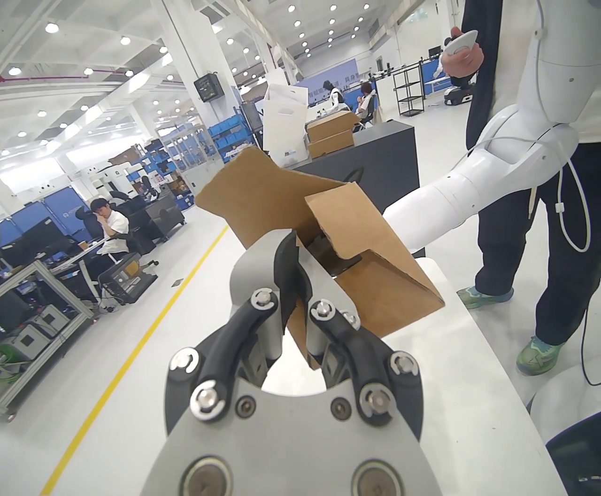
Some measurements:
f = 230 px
Question: Where along the depth axis is the surface at (362, 337), counting from the camera?
(A) 119 millimeters
(B) 76 millimeters
Answer: (B)

Question: Is the surface at (162, 438) nearer to the camera than the surface at (169, 194), or the other way round?
(A) the surface at (169, 194)
(B) the surface at (162, 438)
Answer: (B)

Question: Could you estimate how far the surface at (227, 38) is from the camera?
(A) 5376 millimeters
(B) 42111 millimeters
(C) 21204 millimeters
(D) 10677 millimeters
Answer: (A)

Question: For the log: distance between the surface at (162, 438) and the surface at (454, 395)?
(A) 1429 millimeters
(B) 3023 millimeters
Answer: (A)

Question: Is the gap between the camera and the surface at (454, 395) smaller than 270 millimeters?
(A) No
(B) Yes
Answer: (A)

